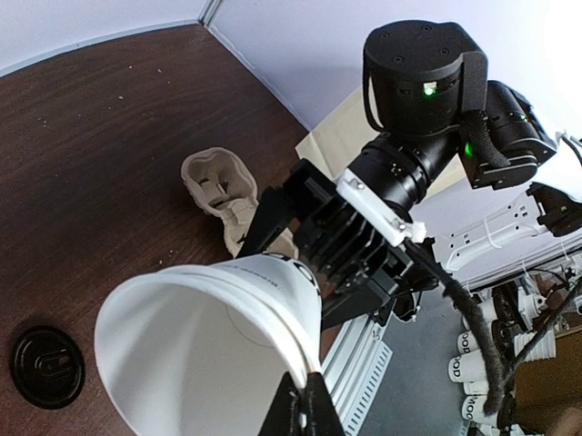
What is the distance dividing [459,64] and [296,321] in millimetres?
153

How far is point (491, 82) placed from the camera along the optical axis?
7.86 inches

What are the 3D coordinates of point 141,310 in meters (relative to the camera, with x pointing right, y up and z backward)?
(-0.064, -0.034, -0.111)

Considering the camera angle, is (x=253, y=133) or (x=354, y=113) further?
(x=253, y=133)

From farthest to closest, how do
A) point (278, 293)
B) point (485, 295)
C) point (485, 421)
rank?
point (485, 295), point (485, 421), point (278, 293)

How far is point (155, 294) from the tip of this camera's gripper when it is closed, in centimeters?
6.7

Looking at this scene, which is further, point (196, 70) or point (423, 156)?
point (196, 70)

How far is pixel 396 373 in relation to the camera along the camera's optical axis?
0.52m

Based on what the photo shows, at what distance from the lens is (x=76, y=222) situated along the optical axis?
0.32 m

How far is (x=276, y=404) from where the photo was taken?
0.234 feet

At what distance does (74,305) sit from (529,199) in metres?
0.62

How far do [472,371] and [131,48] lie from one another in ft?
3.27

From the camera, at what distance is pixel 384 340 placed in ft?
1.77

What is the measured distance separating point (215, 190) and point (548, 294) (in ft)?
4.49

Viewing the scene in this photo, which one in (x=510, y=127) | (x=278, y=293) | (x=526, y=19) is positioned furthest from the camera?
(x=526, y=19)

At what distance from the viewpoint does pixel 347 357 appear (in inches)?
18.73

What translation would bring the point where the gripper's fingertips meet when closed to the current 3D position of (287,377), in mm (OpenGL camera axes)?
(-4, 7, 8)

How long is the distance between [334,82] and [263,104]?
169 millimetres

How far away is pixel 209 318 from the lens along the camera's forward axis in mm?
150

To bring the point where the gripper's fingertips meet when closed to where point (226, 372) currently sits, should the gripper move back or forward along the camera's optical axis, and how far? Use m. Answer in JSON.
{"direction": "forward", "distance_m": 0.046}

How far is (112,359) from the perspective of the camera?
0.334 feet

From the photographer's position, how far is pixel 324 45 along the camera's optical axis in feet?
1.95

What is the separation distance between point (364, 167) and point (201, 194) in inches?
10.26

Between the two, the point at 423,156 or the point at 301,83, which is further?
the point at 301,83

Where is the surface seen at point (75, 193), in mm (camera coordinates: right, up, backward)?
(-294, 45, -329)

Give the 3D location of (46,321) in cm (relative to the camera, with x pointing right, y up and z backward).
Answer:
(-28.3, -10.6, -25.3)

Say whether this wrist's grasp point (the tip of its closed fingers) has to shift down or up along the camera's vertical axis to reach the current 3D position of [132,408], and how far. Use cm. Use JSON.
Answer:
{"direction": "down", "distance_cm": 2.5}
